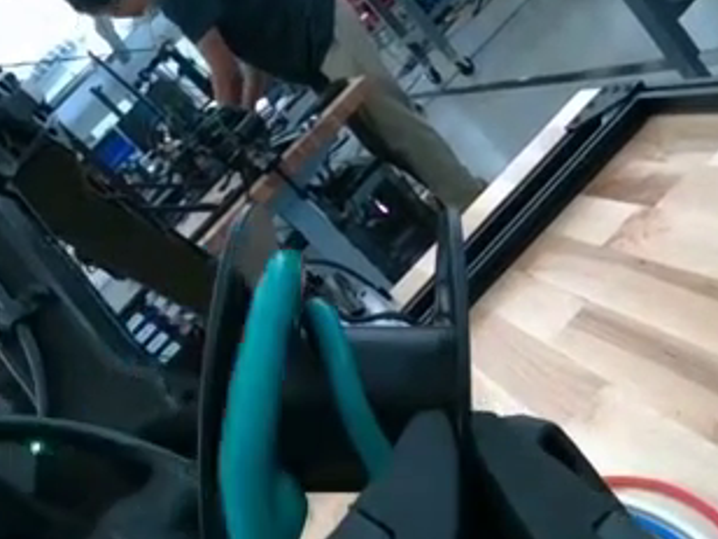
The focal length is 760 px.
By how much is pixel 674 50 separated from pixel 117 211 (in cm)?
188.1

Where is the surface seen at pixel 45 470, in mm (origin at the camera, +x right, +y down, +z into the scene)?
(-84, 54, 204)

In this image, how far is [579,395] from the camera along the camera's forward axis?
45.9cm

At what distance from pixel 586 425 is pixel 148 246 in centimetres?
30.3

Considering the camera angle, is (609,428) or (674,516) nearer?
(674,516)

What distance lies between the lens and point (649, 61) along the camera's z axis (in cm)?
294.3

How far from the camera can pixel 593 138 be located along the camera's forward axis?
671 mm

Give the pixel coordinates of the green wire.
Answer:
(278, 526)

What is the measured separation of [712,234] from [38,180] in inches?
16.14

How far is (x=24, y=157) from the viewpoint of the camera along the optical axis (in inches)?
16.25

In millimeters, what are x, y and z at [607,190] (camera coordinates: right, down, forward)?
(208, -66, 626)

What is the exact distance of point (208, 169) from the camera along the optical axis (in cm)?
234.3

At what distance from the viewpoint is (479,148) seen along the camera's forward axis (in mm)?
3675

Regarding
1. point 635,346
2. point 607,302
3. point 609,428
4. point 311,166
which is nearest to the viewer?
point 609,428

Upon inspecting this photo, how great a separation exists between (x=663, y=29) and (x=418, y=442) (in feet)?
6.99

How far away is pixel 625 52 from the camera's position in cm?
314.5

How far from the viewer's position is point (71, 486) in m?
0.21
